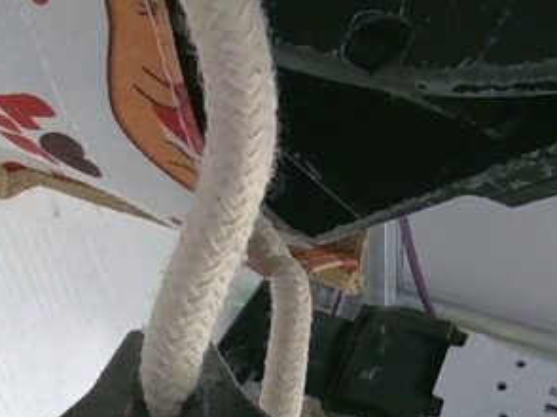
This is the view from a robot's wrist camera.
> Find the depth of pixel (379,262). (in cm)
78.3
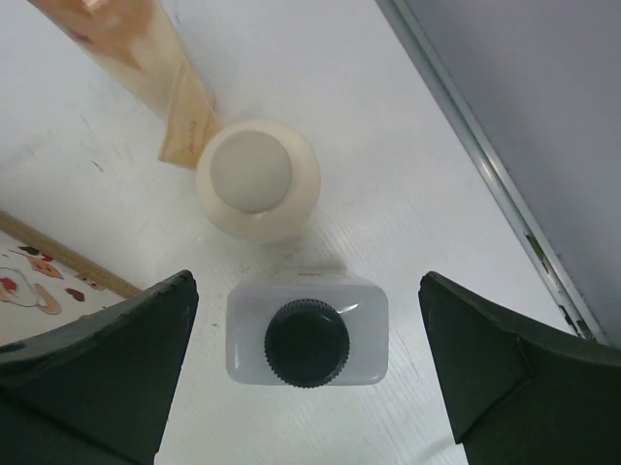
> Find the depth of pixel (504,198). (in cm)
38.2
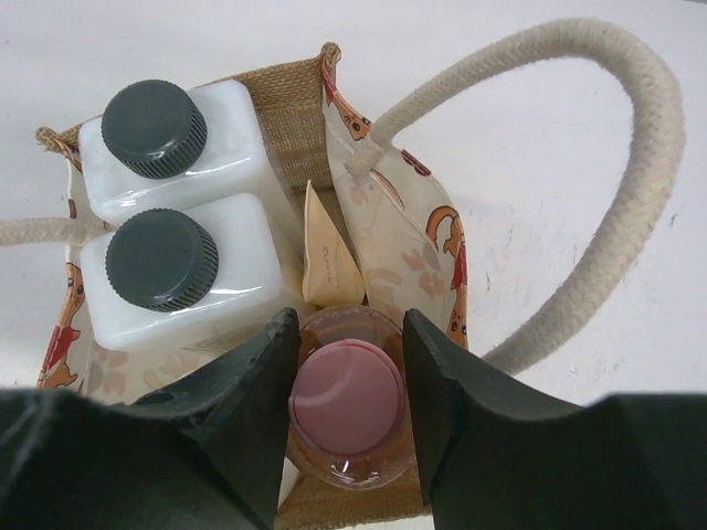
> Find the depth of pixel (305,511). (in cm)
15.7
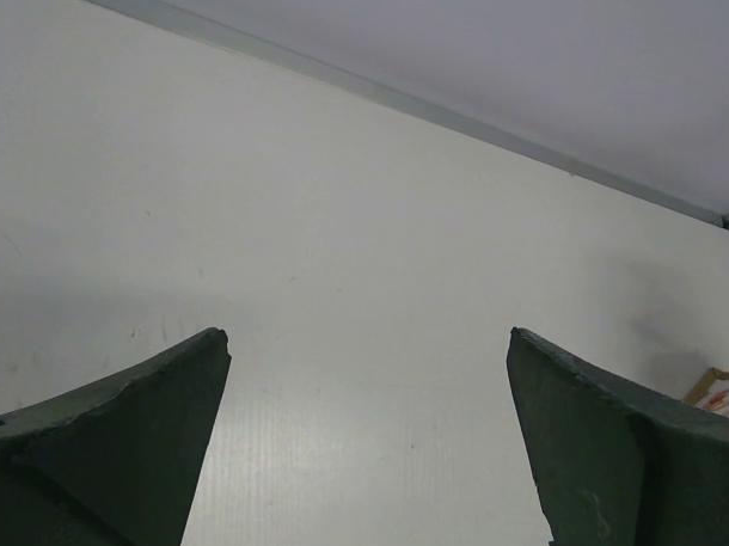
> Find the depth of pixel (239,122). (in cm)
37.0
